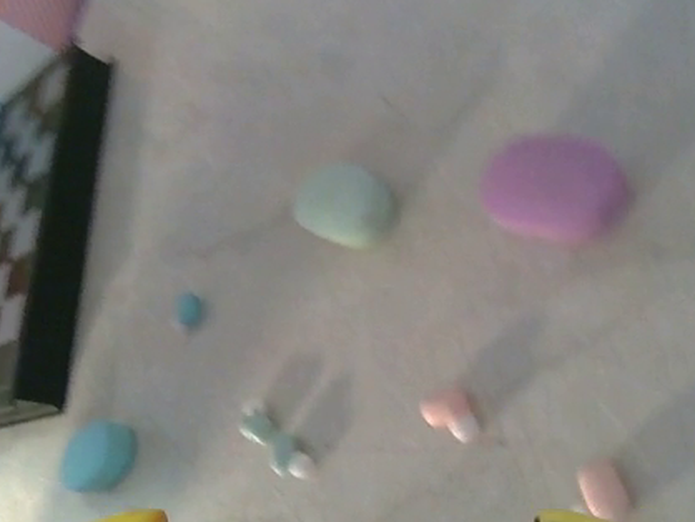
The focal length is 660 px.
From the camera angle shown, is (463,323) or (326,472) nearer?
(463,323)

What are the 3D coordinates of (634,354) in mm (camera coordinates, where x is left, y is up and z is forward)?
(-109, -36, 248)

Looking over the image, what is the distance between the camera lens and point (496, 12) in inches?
13.74

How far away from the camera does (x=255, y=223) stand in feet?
1.405

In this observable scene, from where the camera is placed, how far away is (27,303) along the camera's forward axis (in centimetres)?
52.7

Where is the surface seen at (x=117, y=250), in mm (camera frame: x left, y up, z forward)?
(191, 8, 540)

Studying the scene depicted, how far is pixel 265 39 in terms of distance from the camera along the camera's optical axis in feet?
1.604

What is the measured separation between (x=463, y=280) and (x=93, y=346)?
33.7 centimetres

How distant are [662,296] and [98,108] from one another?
1.779 ft

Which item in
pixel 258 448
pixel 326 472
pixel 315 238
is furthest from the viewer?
pixel 315 238

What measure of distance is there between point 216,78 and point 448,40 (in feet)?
0.723

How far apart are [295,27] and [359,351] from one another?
0.251 meters

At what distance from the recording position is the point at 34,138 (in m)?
0.630

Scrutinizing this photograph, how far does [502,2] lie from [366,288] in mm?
165

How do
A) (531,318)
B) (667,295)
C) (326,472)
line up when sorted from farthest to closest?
(326,472)
(531,318)
(667,295)

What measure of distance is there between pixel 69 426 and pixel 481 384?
0.363m

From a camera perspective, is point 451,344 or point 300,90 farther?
point 300,90

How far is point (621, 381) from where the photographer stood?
0.812ft

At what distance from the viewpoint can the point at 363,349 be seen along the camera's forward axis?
33.5 centimetres

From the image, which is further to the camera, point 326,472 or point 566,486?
point 326,472

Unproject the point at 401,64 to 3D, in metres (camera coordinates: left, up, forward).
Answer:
(-0.031, 0.113, 0.384)

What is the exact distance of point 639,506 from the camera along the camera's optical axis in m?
0.229

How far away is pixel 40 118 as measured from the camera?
2.071 feet
